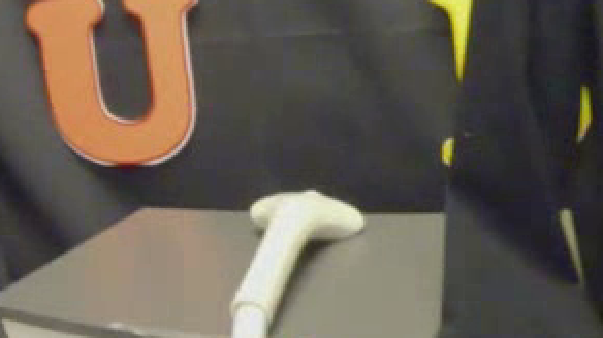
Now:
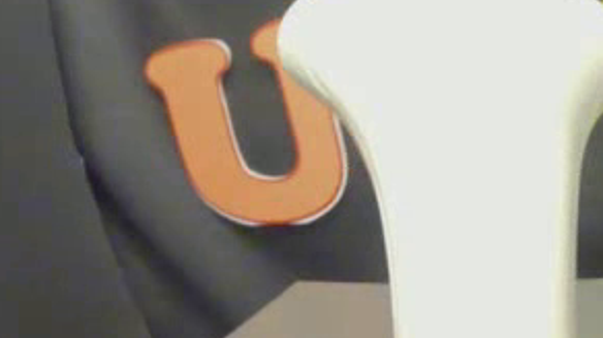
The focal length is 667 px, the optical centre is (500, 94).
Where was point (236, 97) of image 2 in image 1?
[104, 47]
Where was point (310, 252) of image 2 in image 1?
[152, 189]
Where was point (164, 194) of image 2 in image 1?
[28, 130]
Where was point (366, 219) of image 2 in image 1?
[203, 162]
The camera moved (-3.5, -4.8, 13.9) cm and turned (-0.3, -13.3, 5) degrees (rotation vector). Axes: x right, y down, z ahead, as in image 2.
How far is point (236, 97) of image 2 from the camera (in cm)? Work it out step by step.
Same point in image 1: (104, 47)
Lens distortion: too large to triangulate
Depth: about 78.8 cm
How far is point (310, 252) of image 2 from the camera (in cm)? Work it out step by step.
Same point in image 1: (152, 189)
Lens distortion: too large to triangulate
Depth: about 80.7 cm
